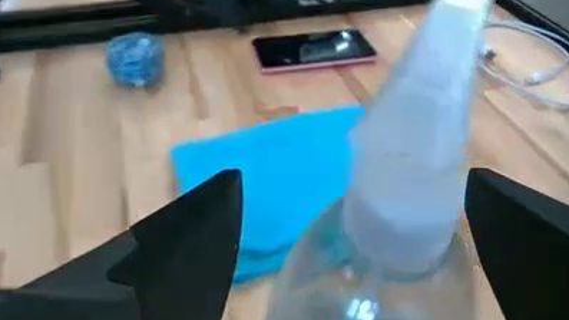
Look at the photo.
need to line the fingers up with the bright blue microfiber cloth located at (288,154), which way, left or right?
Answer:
left
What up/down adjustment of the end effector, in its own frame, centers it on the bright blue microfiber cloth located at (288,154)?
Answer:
0.139 meters down
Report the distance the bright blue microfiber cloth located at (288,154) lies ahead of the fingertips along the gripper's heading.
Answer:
0.309 meters
